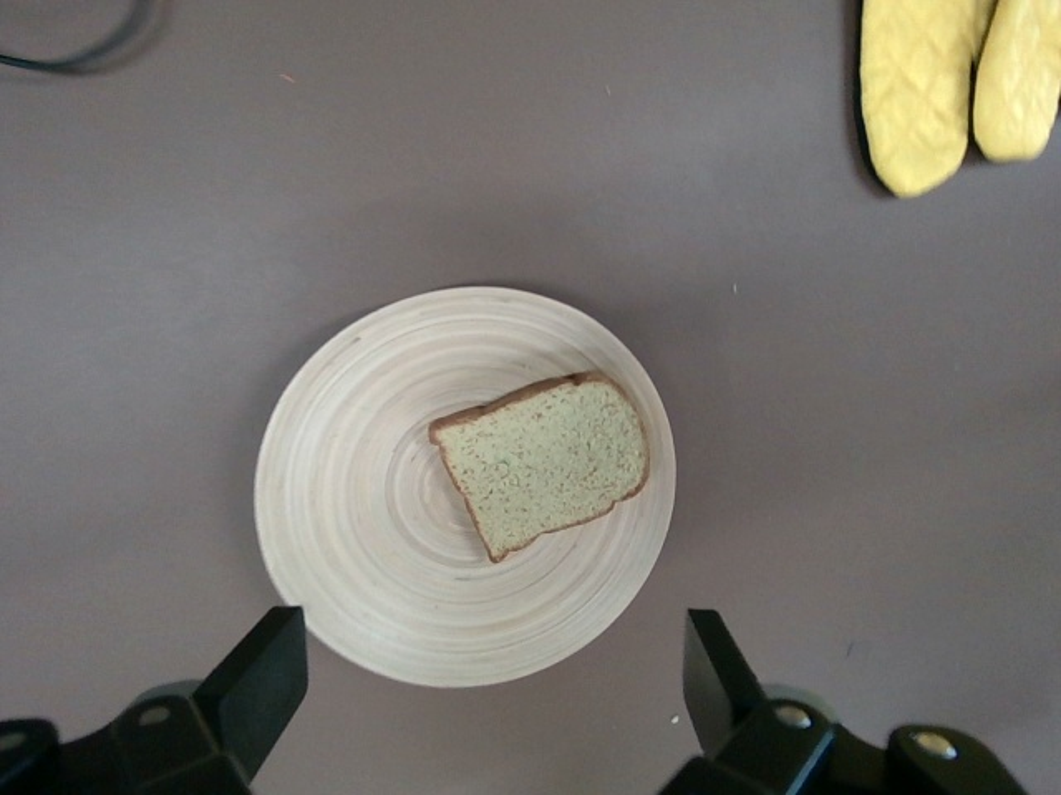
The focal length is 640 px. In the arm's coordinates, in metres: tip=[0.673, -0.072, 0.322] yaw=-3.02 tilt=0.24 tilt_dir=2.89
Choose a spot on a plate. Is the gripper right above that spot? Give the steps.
Plate: at (370, 542)
Going straight down, the gripper lands at: (423, 418)
Offset right in the picture ≈ -0.043 m
Offset up in the picture ≈ -0.091 m
Picture right, in the arm's axes = (cos(yaw), sin(yaw)) = (cos(-3.02), sin(-3.02)) = (-0.993, -0.121)
Picture up, in the arm's axes = (-sin(yaw), cos(yaw)) = (0.121, -0.993)
Move = offset right · picture right + offset up · picture up = -0.043 · (-0.993, -0.121) + (-0.091) · (0.121, -0.993) = (0.032, 0.096) m
New position = tip + move = (0.673, -0.072) + (0.032, 0.096) = (0.705, 0.024) m
Length of the move = √(0.032² + 0.096²) = 0.101 m
Lined up (within 0.02 m)? 0.101 ≥ 0.02, so no
